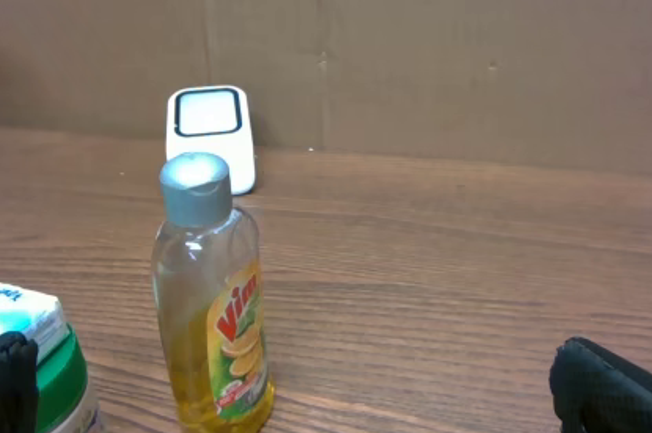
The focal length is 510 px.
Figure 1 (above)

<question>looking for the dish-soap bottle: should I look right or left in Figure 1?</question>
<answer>left</answer>
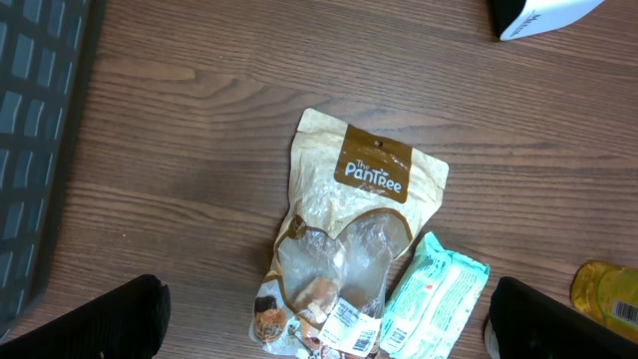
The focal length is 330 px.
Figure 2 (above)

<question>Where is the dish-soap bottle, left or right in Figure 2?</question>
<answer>right</answer>
